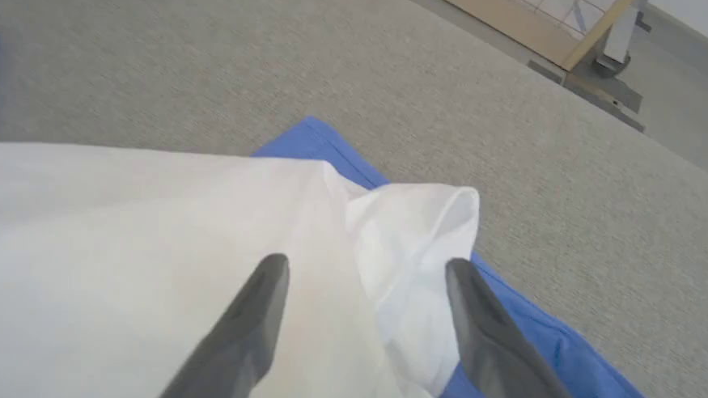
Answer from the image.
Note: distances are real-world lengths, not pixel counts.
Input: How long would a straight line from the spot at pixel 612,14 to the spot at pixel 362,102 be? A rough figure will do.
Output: Around 64 cm.
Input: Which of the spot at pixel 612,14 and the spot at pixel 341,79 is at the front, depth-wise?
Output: The spot at pixel 341,79.
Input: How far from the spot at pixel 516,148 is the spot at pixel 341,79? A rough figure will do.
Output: Around 11 cm.
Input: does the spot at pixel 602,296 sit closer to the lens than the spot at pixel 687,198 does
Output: Yep.
